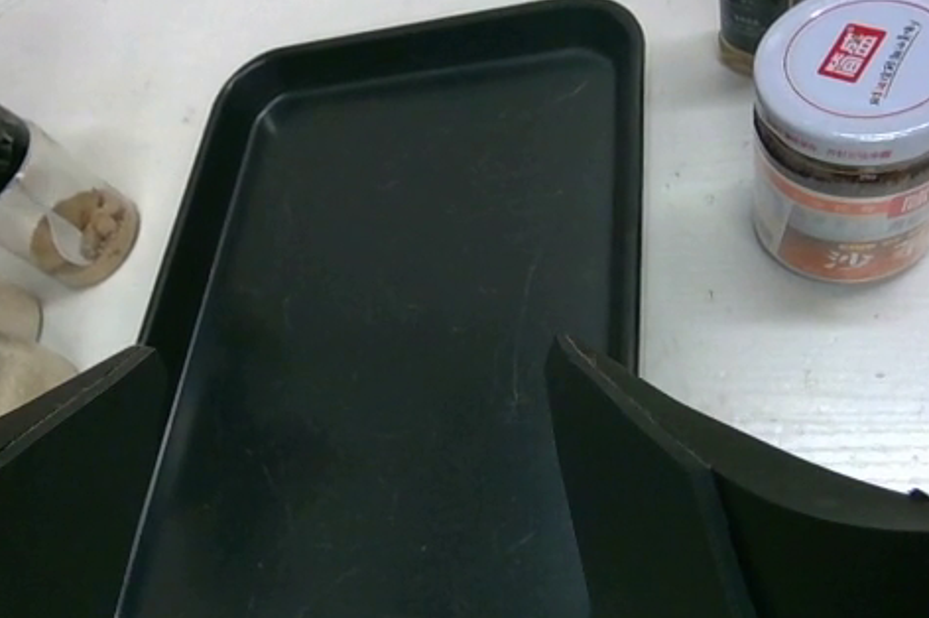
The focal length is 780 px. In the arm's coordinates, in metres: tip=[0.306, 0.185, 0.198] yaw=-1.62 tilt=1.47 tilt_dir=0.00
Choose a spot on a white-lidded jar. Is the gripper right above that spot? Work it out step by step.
White-lidded jar: pixel (872, 75)
Spot straight below the gripper: (565, 552)
Offset right in the picture: about 0.127 m
Offset up in the picture: about 0.099 m
Picture right, in the arm's axes = (cos(yaw), sin(yaw)) = (cos(-1.62), sin(-1.62)) = (-0.049, -0.999)
Picture up, in the arm's axes = (-sin(yaw), cos(yaw)) = (0.999, -0.049)
Move = offset right * picture right + offset up * picture up = 0.127 * (-0.049, -0.999) + 0.099 * (0.999, -0.049) = (0.093, -0.132) m
Target = tip + move = (0.306, 0.185) + (0.093, -0.132) = (0.399, 0.053) m
Distance to move = sqrt(0.093^2 + (-0.132)^2) = 0.161 m
Lined up (within 0.02 m)? 0.161 >= 0.02, so no
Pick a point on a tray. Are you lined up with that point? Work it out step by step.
Tray: pixel (412, 203)
Spot straight below the gripper: (565, 552)
Offset right in the picture: about -0.052 m
Offset up in the picture: about 0.172 m
Picture right, in the arm's axes = (cos(yaw), sin(yaw)) = (cos(-1.62), sin(-1.62)) = (-0.049, -0.999)
Picture up, in the arm's axes = (-sin(yaw), cos(yaw)) = (0.999, -0.049)
Move = offset right * picture right + offset up * picture up = -0.052 * (-0.049, -0.999) + 0.172 * (0.999, -0.049) = (0.174, 0.044) m
Target = tip + move = (0.306, 0.185) + (0.174, 0.044) = (0.480, 0.229) m
Distance to move = sqrt(0.174^2 + 0.044^2) = 0.179 m
Lined up (within 0.02 m)? 0.179 >= 0.02, so no
